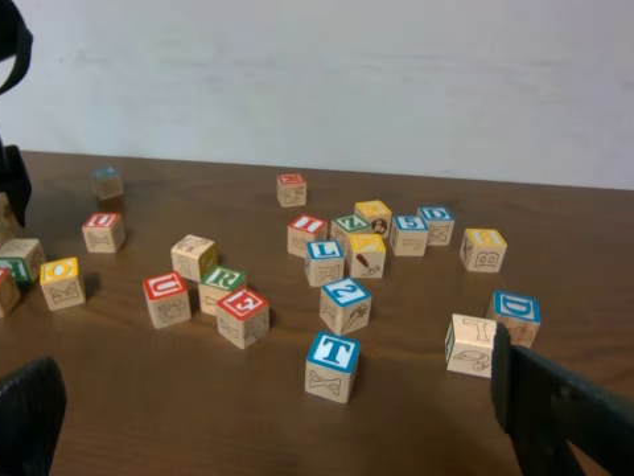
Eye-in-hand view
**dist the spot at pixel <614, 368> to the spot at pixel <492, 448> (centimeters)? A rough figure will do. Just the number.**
13

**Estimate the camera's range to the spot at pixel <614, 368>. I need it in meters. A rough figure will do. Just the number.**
0.34

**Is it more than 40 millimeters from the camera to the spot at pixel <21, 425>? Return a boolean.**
true

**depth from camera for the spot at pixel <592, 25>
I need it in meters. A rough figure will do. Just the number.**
0.51

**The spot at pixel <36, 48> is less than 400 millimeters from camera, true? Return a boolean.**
false

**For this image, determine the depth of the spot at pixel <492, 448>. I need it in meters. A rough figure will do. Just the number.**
0.27

